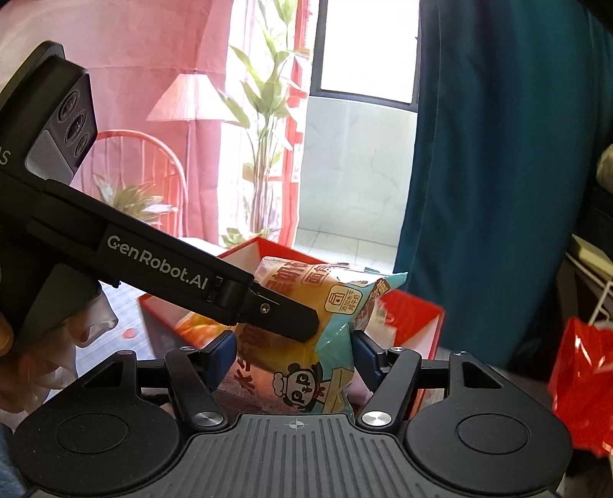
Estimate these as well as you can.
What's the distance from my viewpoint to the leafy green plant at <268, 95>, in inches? 30.2
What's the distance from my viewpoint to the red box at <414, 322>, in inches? 13.9
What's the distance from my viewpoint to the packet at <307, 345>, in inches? 4.9
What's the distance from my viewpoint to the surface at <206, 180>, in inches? 28.6
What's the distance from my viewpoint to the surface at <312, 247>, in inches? 76.4
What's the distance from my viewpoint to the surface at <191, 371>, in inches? 3.0
